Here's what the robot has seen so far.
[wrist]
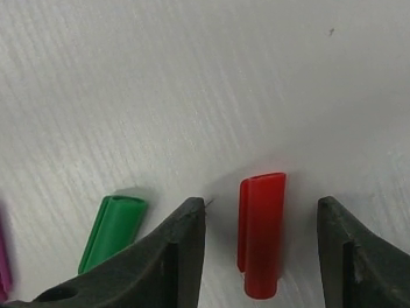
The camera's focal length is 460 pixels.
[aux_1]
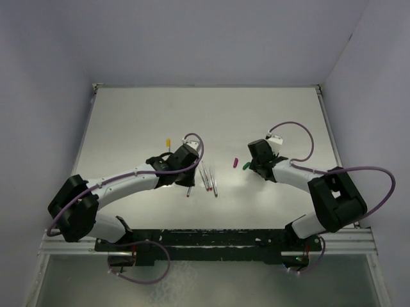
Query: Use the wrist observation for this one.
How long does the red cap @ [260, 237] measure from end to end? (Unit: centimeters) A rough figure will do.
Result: My estimate is 4cm.
